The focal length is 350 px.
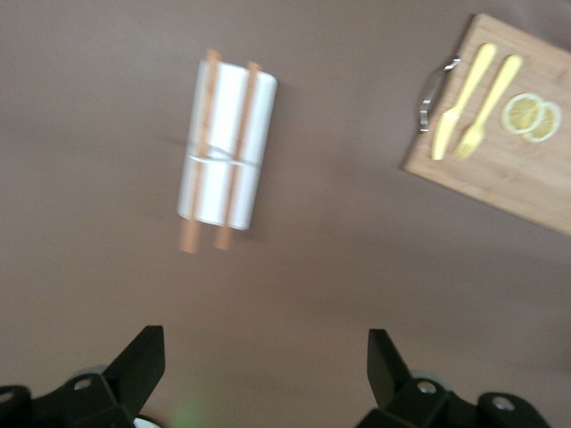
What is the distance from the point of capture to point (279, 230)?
0.576 m

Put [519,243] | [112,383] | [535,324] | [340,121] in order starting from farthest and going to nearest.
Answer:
[535,324] → [519,243] → [340,121] → [112,383]

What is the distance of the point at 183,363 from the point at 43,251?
0.311 metres

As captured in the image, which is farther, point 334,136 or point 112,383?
point 334,136

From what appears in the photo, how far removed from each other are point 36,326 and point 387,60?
73.6 centimetres

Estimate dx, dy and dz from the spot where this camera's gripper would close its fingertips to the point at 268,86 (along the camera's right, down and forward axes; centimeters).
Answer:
(-1.7, -25.0, 33.1)

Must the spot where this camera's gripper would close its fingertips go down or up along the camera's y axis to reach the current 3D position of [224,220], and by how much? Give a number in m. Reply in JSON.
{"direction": "up", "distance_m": 0.058}

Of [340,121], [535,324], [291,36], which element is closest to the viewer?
[291,36]

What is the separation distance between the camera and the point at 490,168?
1.811 feet

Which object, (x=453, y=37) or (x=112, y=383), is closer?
(x=112, y=383)

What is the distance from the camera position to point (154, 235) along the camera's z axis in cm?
56.7

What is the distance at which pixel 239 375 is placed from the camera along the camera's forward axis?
66.0 cm

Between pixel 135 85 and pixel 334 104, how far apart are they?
29.3 centimetres

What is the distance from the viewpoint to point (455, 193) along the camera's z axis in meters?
0.573

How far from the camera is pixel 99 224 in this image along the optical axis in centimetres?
55.7

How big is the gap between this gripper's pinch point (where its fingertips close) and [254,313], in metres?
0.472

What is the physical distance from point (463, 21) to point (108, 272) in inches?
26.74

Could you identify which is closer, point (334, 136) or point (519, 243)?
point (334, 136)

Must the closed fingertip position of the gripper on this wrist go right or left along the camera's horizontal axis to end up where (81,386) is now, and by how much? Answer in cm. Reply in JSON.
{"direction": "left", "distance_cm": 5.2}

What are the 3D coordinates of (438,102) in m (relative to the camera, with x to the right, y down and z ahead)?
(0.229, -0.177, 0.525)

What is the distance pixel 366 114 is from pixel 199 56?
25.9 centimetres

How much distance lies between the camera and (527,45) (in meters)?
0.501

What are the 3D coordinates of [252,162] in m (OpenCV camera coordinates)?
(-0.056, -0.084, 0.531)

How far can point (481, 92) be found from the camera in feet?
1.690

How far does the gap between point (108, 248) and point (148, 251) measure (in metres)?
0.065

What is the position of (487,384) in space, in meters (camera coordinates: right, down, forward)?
(0.405, 0.339, 0.696)

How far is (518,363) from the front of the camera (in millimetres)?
683
